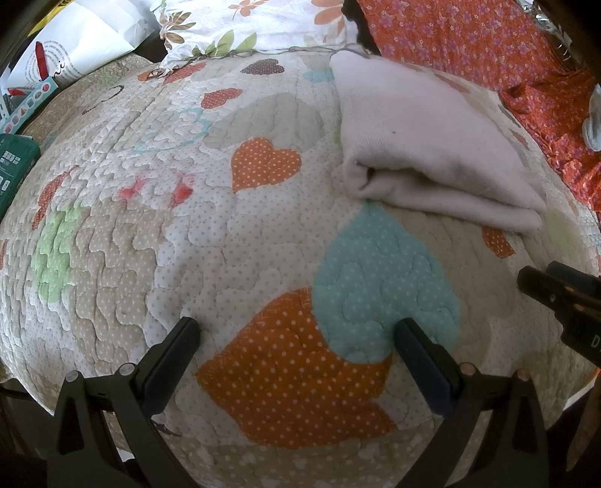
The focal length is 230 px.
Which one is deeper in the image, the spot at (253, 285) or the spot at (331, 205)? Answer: The spot at (331, 205)
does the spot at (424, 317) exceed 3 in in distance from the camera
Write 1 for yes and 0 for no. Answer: 1
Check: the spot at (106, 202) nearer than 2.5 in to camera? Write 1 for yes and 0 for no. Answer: 0
